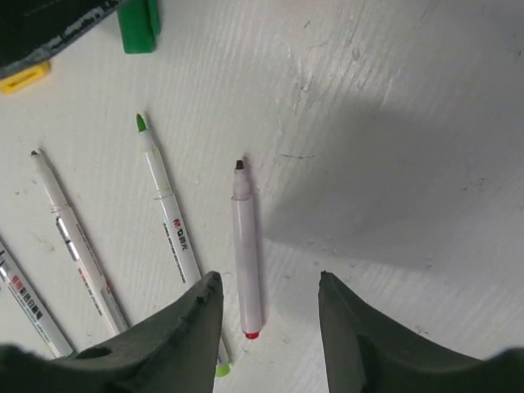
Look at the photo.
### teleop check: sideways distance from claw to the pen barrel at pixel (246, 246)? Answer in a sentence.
It's 1 centimetre to the left.

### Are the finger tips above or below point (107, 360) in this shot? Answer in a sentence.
In the shot, the finger tips are above point (107, 360).

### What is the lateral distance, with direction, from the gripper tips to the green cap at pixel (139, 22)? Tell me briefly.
5 centimetres to the left, approximately.

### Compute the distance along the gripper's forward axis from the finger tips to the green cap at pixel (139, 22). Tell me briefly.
About 7 centimetres.

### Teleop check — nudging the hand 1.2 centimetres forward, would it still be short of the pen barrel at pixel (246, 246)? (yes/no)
Yes.

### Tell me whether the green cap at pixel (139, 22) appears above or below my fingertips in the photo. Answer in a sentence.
In the photo, the green cap at pixel (139, 22) is above the fingertips.

